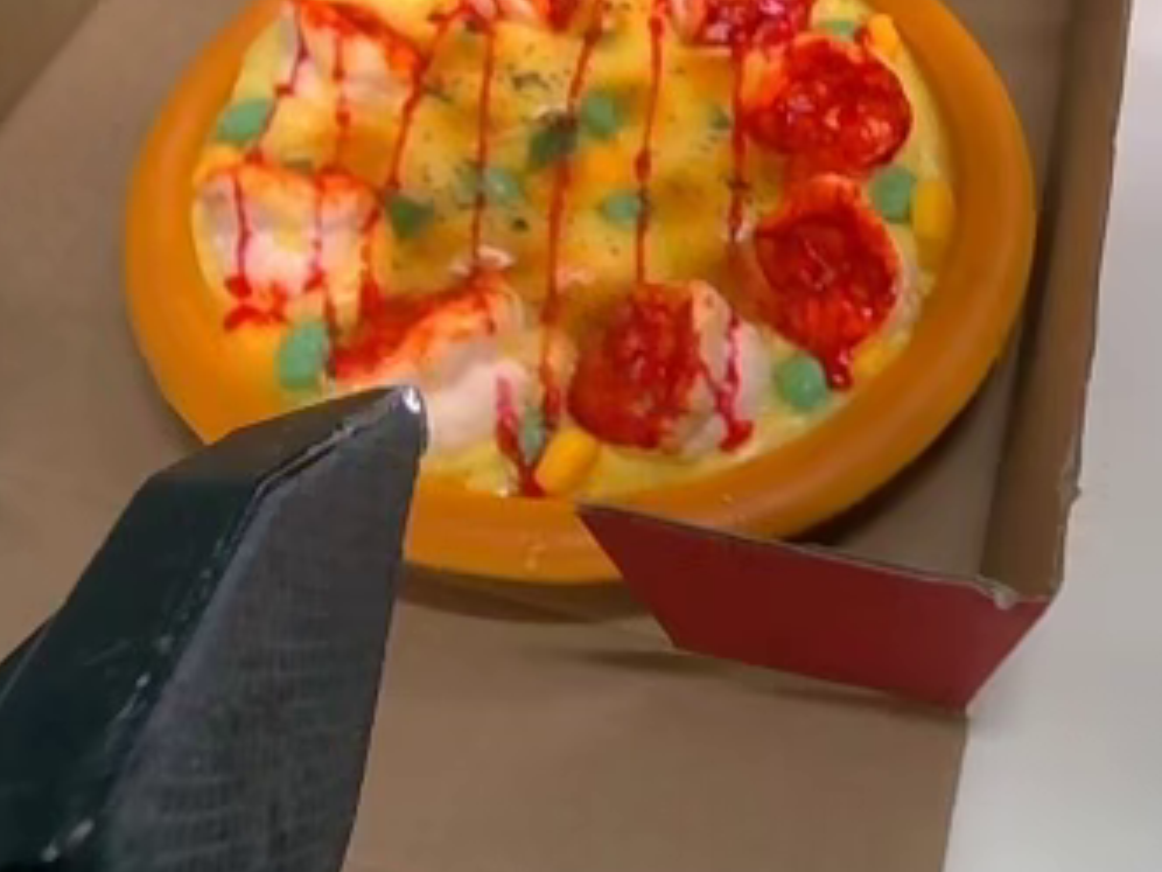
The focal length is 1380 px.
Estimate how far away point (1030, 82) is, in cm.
30.1
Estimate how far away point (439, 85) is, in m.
0.271
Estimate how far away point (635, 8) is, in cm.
28.4
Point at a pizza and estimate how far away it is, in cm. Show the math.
Position in the image: (603, 180)
Opposite edges: (223, 323), (926, 77)
Apparent size = √((926 - 223)² + (323 - 77)²) = 745 px
Actual size ≈ 13.9 cm
Depth = focal length × actual size / apparent size = 1380 × 13.9 / 745 = 25.7 cm
